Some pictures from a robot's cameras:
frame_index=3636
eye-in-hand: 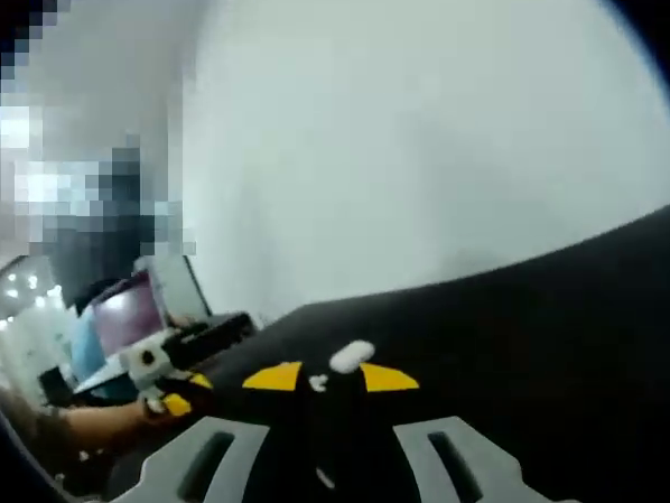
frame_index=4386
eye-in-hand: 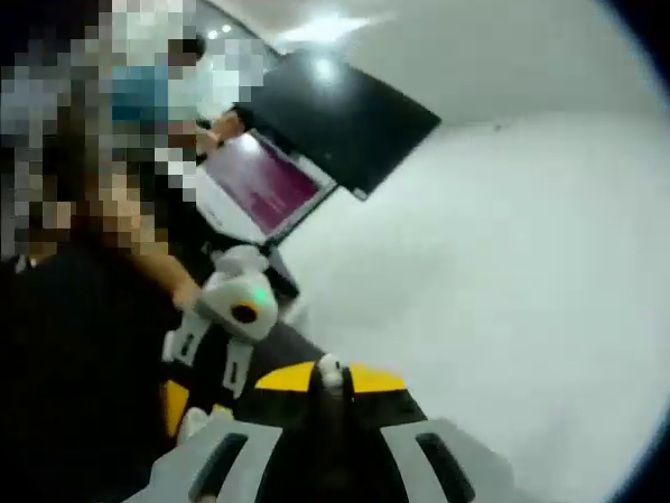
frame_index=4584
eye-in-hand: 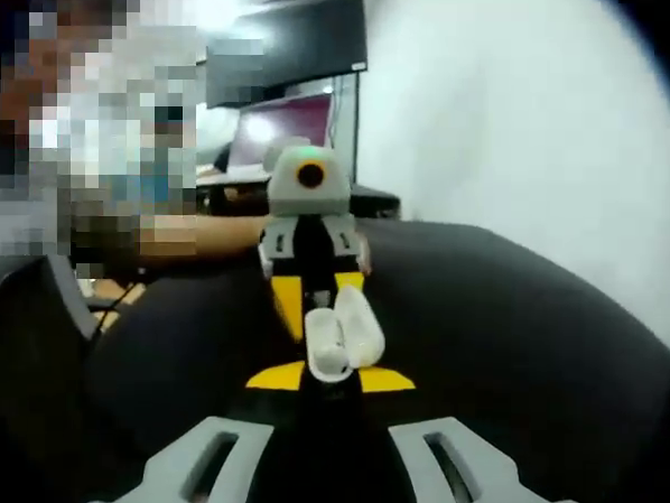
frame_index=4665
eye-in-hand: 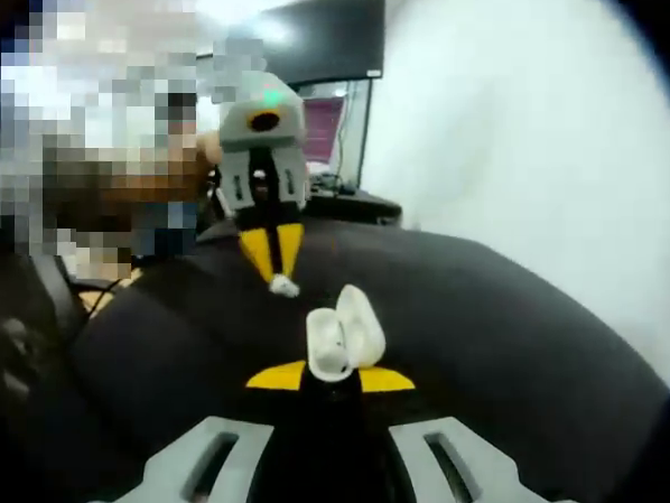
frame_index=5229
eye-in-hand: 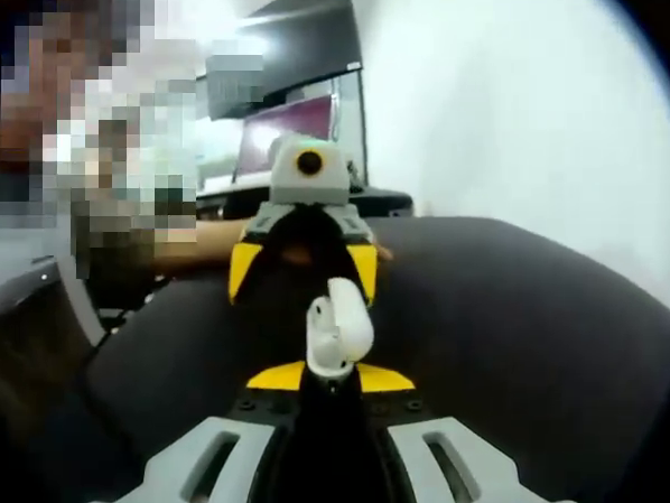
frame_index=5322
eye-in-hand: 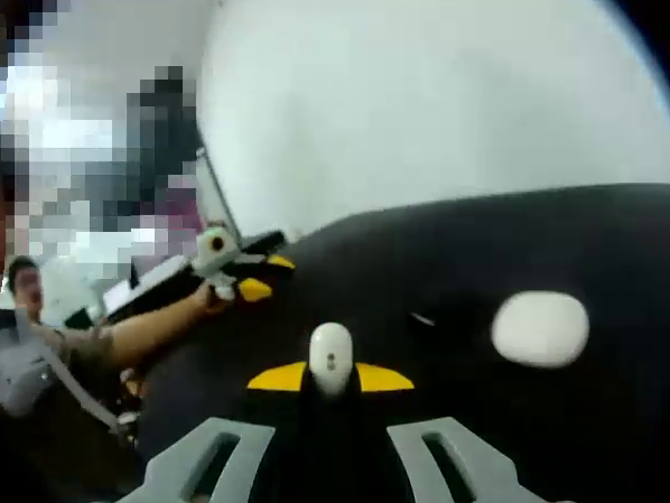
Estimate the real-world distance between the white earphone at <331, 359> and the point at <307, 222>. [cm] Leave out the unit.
106
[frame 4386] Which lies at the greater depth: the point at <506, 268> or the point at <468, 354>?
point at <506, 268>
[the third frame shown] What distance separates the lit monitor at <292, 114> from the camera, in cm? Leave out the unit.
60
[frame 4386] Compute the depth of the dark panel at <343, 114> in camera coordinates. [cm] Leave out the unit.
61
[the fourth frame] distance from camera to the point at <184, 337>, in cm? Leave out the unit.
14
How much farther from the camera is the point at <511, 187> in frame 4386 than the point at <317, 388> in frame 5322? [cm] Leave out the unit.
65
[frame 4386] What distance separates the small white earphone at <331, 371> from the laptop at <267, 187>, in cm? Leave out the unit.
63
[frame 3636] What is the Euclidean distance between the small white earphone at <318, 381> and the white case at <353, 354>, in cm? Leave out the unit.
6
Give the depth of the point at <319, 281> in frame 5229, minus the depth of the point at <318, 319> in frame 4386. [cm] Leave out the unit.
-79
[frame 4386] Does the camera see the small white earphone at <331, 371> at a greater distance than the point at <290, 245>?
No.
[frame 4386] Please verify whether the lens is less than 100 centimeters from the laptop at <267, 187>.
Yes.
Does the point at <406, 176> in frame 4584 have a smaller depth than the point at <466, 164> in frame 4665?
No.
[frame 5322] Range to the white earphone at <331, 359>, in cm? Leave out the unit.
10
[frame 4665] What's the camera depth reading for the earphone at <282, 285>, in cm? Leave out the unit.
19
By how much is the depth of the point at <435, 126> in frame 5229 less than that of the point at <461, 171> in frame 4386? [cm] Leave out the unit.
24
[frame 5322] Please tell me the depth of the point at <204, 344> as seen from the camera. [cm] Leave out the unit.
28
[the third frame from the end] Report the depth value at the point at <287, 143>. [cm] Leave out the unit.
20
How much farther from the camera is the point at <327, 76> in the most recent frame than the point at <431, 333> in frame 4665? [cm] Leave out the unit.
40
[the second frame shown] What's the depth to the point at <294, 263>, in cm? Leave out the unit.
173
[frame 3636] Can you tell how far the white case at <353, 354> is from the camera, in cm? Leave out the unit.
29
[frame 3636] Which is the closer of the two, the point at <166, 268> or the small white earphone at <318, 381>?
small white earphone at <318, 381>
